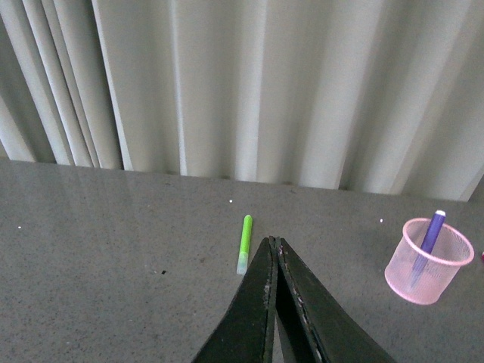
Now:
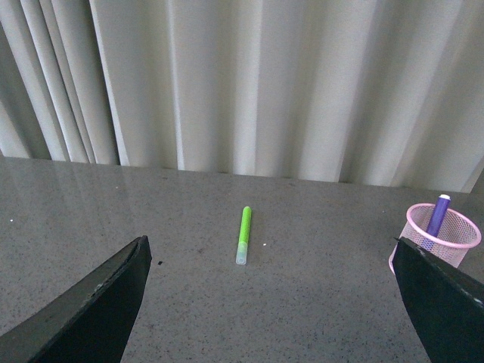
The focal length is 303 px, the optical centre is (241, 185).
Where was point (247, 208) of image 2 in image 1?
[248, 217]
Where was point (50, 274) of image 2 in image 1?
[58, 282]
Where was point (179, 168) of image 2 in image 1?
[182, 173]
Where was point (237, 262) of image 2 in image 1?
[238, 272]
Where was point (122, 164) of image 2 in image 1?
[126, 168]
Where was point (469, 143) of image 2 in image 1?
[468, 153]
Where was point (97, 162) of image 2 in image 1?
[101, 165]
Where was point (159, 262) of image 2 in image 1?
[163, 272]
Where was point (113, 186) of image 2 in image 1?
[117, 192]
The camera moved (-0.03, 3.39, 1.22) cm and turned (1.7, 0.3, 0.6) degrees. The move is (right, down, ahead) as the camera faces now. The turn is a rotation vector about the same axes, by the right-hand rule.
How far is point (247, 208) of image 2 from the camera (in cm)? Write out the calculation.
Same point in image 1: (248, 217)
Lens distortion: small
Without the rotation = (248, 217) rotated by (-1.7, -0.3, -0.6) degrees = (247, 226)
Parallax in y = 226 - 208 = 18 px
Pixels from centre = 226 - 185 = 41 px
Depth = (focal length · move down - pixels from centre · move ahead) / parallax = (303 · 3.39 - 41 · 1.22) / 18 = (1027.17 - 50.02) / 18 = 977.15 / 18 = 54.3 cm
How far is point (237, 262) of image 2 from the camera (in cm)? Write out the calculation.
Same point in image 1: (238, 272)
Lens distortion: small
Without the rotation = (238, 272) rotated by (-1.7, -0.3, -0.6) degrees = (237, 282)
Parallax in y = 282 - 262 = 20 px
Pixels from centre = 282 - 185 = 97 px
Depth = (focal length · move down - pixels from centre · move ahead) / parallax = (303 · 3.39 - 97 · 1.22) / 20 = (1027.17 - 118.34) / 20 = 908.83 / 20 = 45.4 cm
